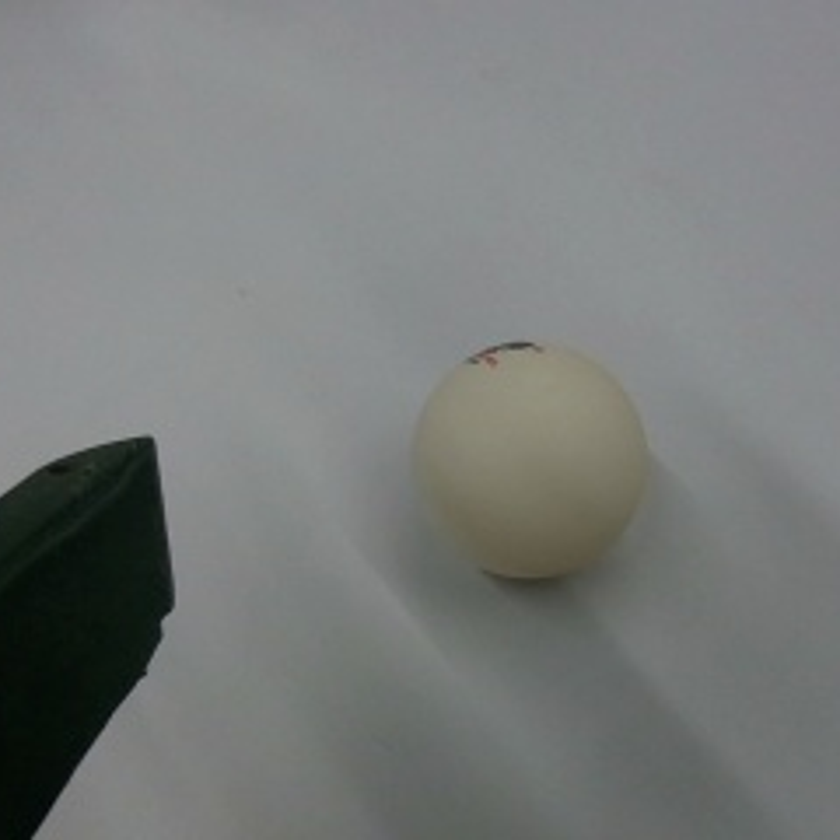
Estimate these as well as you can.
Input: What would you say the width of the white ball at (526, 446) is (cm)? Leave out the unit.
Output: 3.7
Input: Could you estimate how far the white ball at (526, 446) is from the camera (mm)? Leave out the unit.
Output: 114
